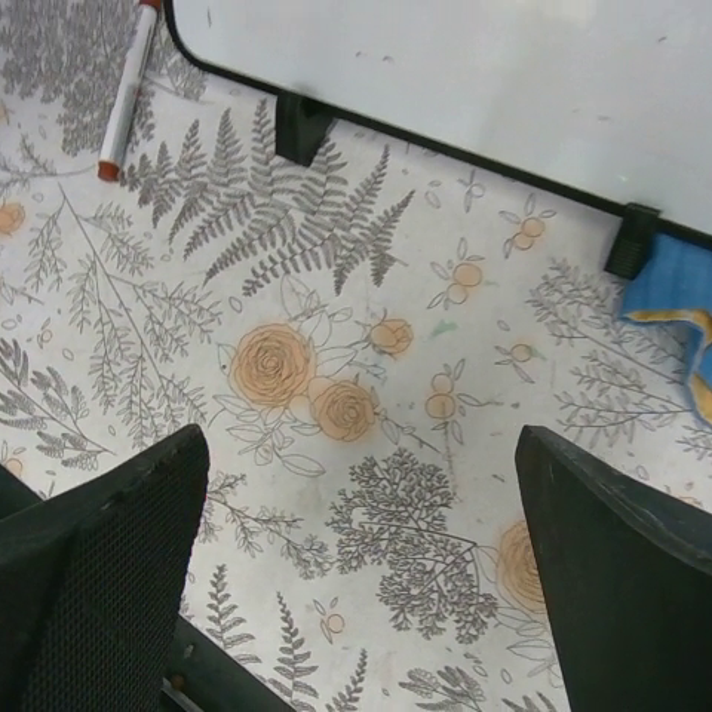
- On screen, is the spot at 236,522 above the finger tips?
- No
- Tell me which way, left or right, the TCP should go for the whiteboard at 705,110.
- Right
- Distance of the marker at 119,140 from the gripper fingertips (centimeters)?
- 26.0 centimeters
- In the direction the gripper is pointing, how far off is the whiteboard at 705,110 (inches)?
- 5.0 inches
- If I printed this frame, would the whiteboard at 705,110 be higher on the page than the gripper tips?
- Yes
